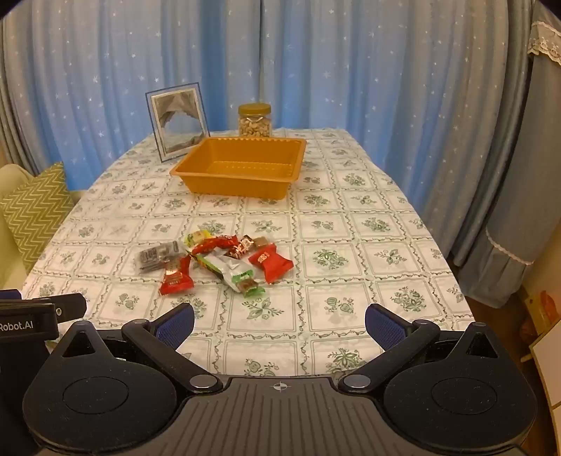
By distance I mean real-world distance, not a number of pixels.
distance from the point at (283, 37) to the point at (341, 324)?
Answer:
Approximately 960 mm.
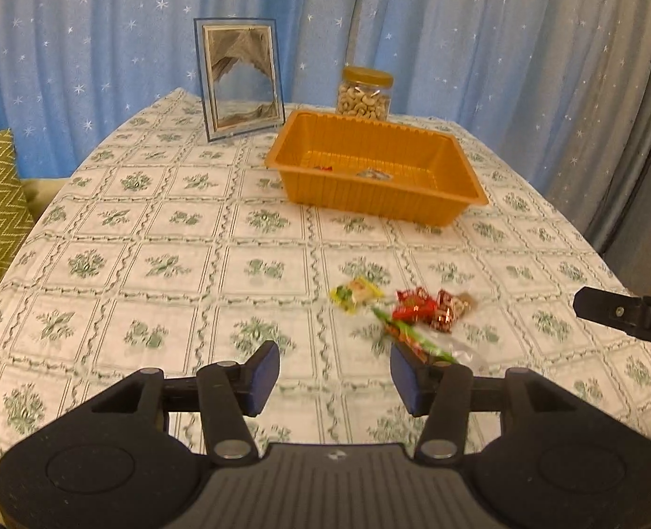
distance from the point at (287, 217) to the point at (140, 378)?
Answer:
Approximately 349 mm.
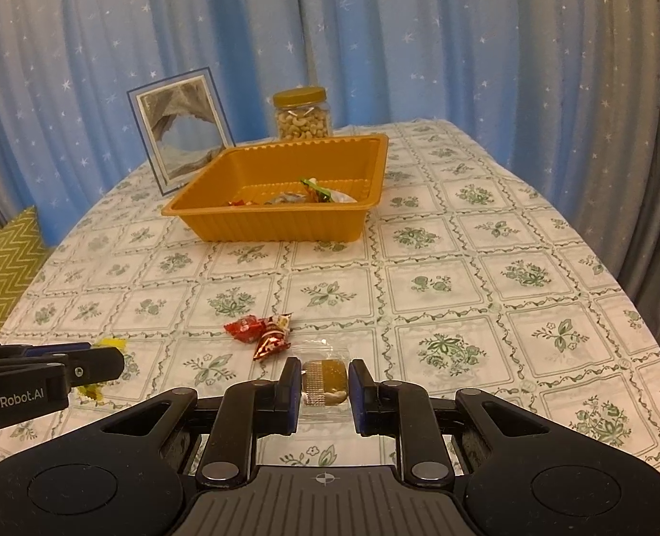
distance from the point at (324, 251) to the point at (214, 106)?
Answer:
Approximately 437 mm.
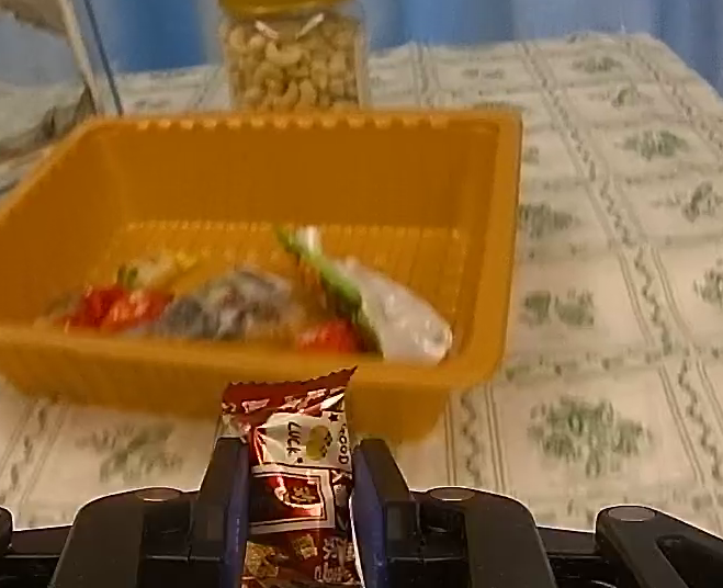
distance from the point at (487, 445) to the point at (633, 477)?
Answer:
Approximately 63 mm.
